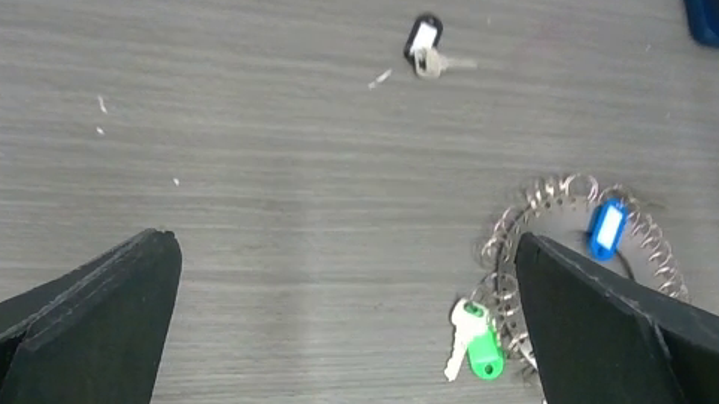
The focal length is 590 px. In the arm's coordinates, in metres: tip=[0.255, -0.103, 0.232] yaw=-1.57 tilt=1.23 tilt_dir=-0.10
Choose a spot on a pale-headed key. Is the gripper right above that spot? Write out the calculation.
Pale-headed key: at (470, 319)
Going straight down, the gripper lands at: (248, 322)
Gap right in the picture ≈ 0.145 m
Gap up in the picture ≈ 0.006 m
Picture right, in the arm's axes = (cos(yaw), sin(yaw)) = (cos(-1.57), sin(-1.57)) = (0.001, -1.000)
Picture up, in the arm's axes = (-sin(yaw), cos(yaw)) = (1.000, 0.001)
Move = gap right · picture right + gap up · picture up = 0.145 · (0.001, -1.000) + 0.006 · (1.000, 0.001) = (0.006, -0.145) m
New position = tip + move = (0.255, -0.103) + (0.006, -0.145) = (0.261, -0.248) m
Length of the move = √(0.006² + (-0.145)²) = 0.145 m
Lined up (within 0.02 m)? 0.145 ≥ 0.02, so no
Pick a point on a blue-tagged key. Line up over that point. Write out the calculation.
Blue-tagged key: at (613, 215)
Going straight down, the gripper lands at: (248, 322)
Gap right in the picture ≈ 0.261 m
Gap up in the picture ≈ 0.083 m
Picture right, in the arm's axes = (cos(yaw), sin(yaw)) = (cos(-1.57), sin(-1.57)) = (0.001, -1.000)
Picture up, in the arm's axes = (-sin(yaw), cos(yaw)) = (1.000, 0.001)
Move = gap right · picture right + gap up · picture up = 0.261 · (0.001, -1.000) + 0.083 · (1.000, 0.001) = (0.083, -0.261) m
New position = tip + move = (0.255, -0.103) + (0.083, -0.261) = (0.338, -0.364) m
Length of the move = √(0.083² + (-0.261)²) = 0.274 m
Lined up before moving (within 0.02 m)? 0.274 ≥ 0.02, so no
